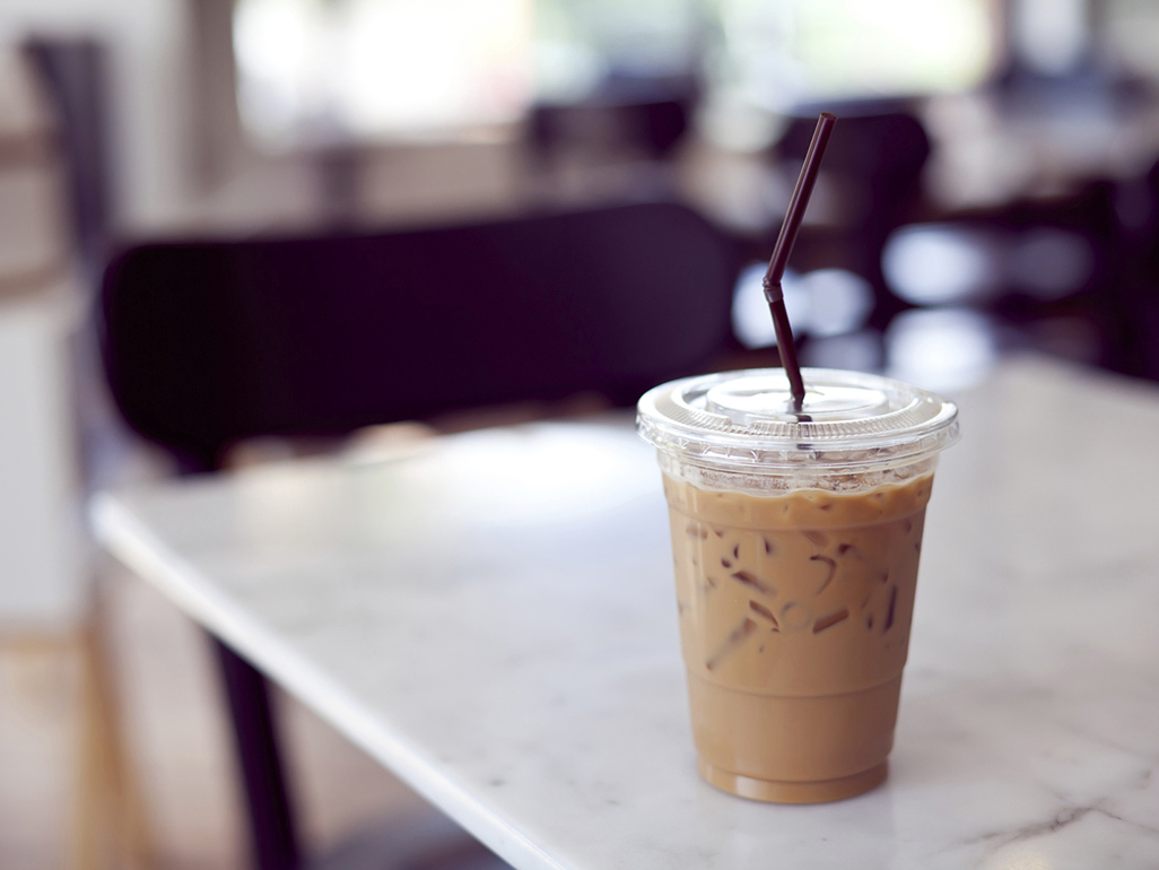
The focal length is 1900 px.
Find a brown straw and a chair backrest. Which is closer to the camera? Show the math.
Brown straw: pixel (786, 251), depth ≈ 57.3 cm
Chair backrest: pixel (407, 323), depth ≈ 126.3 cm
Compare the depths: 57.3 < 126.3
Answer: brown straw
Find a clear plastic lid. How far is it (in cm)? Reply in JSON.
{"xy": [792, 434], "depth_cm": 56.7}
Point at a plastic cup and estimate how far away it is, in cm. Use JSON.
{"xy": [794, 567], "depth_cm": 57.7}
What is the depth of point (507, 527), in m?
0.893
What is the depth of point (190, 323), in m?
1.180
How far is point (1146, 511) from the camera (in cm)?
87.9
